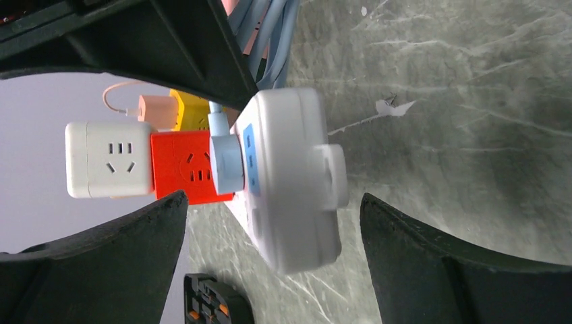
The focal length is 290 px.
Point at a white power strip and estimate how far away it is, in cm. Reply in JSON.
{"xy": [293, 196], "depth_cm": 11.3}
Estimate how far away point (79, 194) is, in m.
0.213
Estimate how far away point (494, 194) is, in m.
0.150
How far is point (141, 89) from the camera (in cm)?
66.9
